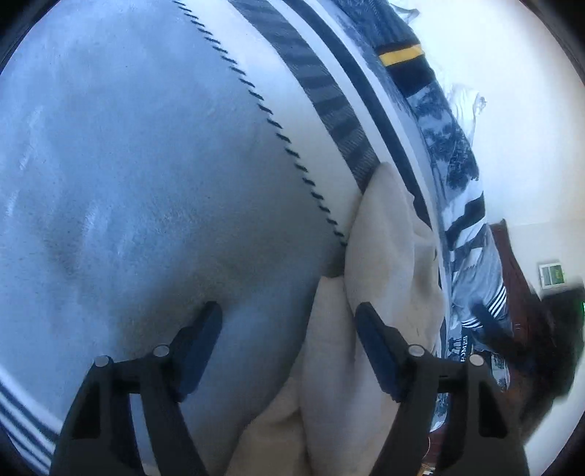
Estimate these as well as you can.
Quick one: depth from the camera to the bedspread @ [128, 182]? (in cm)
9 centimeters.
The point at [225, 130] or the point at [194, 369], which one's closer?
The point at [194, 369].
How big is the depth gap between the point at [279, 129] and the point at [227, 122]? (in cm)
3 centimeters.
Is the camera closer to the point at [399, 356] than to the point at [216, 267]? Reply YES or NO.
YES.
